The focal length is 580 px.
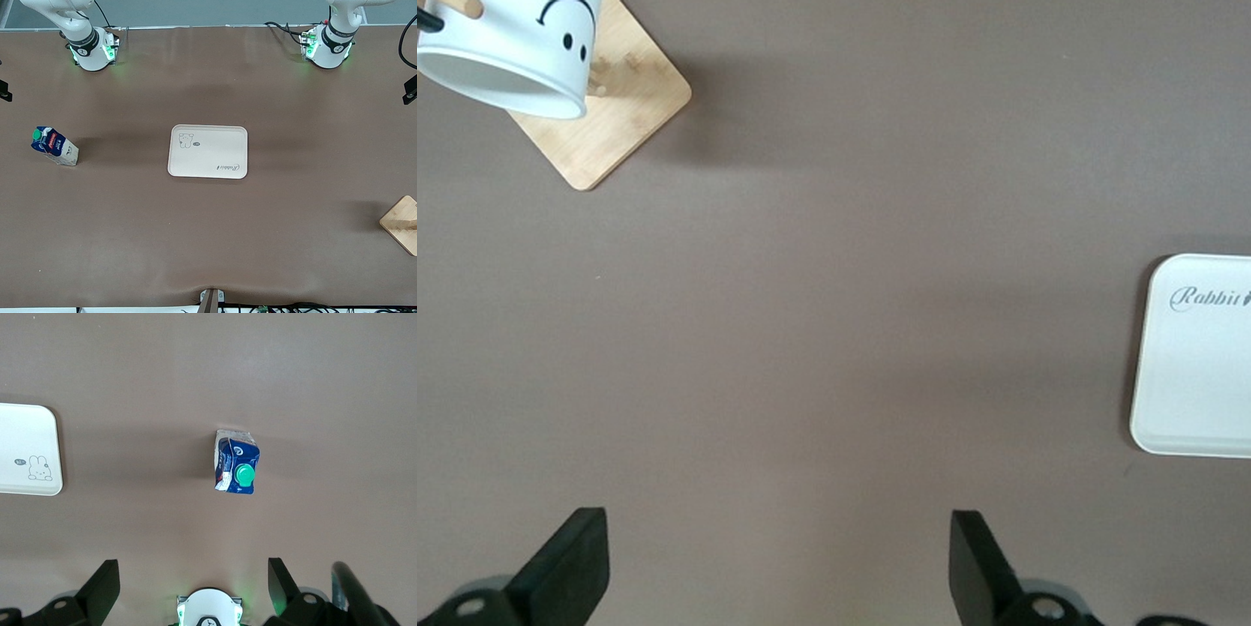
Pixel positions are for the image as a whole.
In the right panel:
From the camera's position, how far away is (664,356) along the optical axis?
629 millimetres

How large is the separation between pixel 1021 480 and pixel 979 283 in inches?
9.12

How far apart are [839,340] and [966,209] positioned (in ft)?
0.629

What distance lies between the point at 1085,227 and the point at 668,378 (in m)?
0.474

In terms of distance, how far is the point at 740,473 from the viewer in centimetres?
65.1

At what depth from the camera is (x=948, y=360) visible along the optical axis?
0.636m

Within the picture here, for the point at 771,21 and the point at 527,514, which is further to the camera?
the point at 527,514

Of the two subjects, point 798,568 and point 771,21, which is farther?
point 798,568

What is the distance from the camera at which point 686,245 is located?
612 millimetres

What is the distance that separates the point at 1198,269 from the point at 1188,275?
0.040 feet

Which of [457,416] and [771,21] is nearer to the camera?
[771,21]

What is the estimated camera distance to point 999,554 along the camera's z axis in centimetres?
12.4

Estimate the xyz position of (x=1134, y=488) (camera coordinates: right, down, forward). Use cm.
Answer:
(34.0, 19.9, 66.1)

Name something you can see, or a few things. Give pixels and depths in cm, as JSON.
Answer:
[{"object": "tray", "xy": [1215, 355], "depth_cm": 63.8}, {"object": "cup", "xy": [506, 39], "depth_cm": 30.9}]

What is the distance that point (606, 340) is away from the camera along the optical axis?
62.5 cm

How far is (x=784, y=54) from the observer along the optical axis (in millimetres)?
585

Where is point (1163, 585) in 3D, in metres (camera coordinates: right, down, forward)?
(0.384, 0.317, 0.680)

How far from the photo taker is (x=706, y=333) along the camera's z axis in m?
0.626
